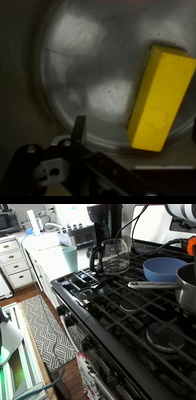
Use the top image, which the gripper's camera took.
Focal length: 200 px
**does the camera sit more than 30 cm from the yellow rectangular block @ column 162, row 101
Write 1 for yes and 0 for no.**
0

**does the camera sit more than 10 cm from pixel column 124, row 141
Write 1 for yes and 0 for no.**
1

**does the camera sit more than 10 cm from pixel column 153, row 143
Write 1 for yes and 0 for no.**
1

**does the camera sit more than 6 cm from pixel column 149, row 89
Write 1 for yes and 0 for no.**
1

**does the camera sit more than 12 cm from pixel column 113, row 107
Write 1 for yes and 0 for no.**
1

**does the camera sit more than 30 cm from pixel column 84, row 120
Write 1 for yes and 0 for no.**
0

